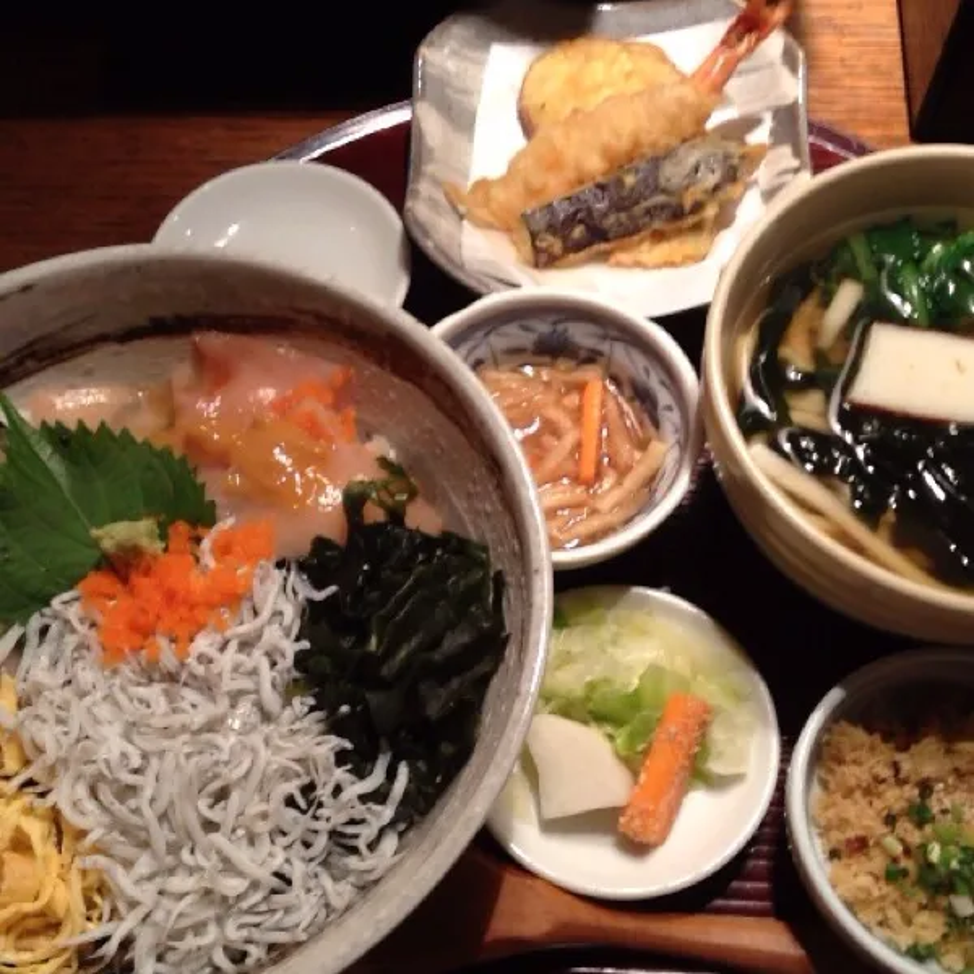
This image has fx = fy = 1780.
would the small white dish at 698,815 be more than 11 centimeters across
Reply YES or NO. NO
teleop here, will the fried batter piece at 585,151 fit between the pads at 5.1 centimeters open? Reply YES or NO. YES
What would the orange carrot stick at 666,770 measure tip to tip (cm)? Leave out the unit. 4.7
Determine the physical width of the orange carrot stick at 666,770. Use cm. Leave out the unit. 1.5
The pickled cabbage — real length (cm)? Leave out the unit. 7.0
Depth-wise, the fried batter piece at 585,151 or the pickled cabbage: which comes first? pickled cabbage
